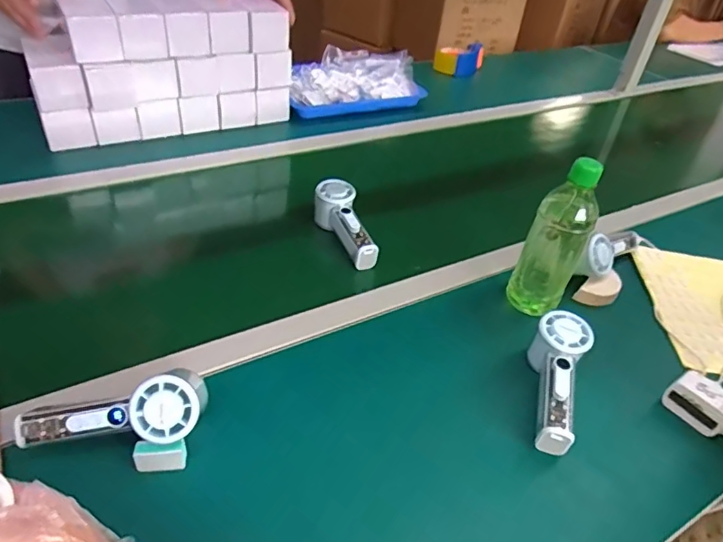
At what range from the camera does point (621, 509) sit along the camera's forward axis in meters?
0.477

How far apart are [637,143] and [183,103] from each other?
1.603 m

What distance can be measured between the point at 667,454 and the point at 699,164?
1.790m

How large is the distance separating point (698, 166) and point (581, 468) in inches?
73.04

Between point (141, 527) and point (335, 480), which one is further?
point (335, 480)

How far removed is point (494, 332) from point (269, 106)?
2.028ft

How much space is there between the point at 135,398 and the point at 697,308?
69.6 cm

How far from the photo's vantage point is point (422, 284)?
26.82 inches

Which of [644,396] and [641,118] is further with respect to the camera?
[641,118]

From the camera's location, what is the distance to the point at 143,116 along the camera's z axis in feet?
2.848

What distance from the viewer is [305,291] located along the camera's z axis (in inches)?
32.31

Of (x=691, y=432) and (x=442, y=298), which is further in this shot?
(x=442, y=298)

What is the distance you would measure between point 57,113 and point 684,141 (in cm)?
196.0

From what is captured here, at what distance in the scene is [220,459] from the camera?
486 mm

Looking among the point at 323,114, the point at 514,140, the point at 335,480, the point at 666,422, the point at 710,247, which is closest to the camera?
the point at 335,480

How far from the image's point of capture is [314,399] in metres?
0.550

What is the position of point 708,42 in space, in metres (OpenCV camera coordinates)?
(1.172, -0.772, 1.760)

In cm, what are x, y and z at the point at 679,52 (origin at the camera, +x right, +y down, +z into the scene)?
(110.2, -76.0, 180.9)

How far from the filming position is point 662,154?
6.164 ft

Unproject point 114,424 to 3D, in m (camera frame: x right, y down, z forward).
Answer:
(-0.212, 0.131, 0.446)

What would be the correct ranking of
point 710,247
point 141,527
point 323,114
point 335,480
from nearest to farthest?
1. point 141,527
2. point 335,480
3. point 710,247
4. point 323,114

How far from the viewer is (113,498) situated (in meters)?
0.452

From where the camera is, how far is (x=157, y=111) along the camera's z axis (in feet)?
2.875
